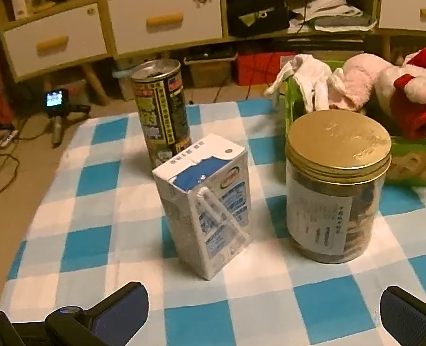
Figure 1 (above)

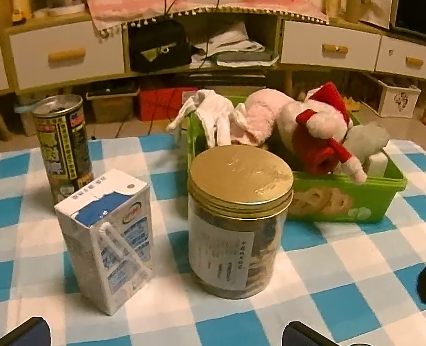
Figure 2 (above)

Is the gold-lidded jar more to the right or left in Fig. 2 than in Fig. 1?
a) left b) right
a) left
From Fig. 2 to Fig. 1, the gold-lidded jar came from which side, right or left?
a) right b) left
b) left
